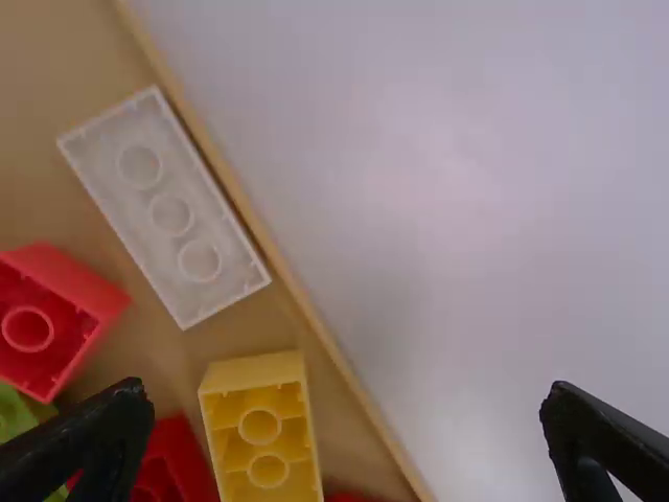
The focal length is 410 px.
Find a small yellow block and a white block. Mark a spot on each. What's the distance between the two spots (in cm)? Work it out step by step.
Small yellow block: pixel (254, 397), depth: about 12.6 cm
White block: pixel (133, 157), depth: about 11.7 cm
Difference across the image: about 8.0 cm
Depth difference = 12.6 - 11.7 = 0.9 cm
Distance = sqrt(difference across the image^2 + depth difference^2) = sqrt(8.0^2 + 0.9^2) = 8.1 cm
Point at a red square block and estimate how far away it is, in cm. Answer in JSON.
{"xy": [56, 305], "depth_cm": 11.5}
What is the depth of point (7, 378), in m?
0.113
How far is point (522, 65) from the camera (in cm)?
13.5
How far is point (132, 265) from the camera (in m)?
0.132
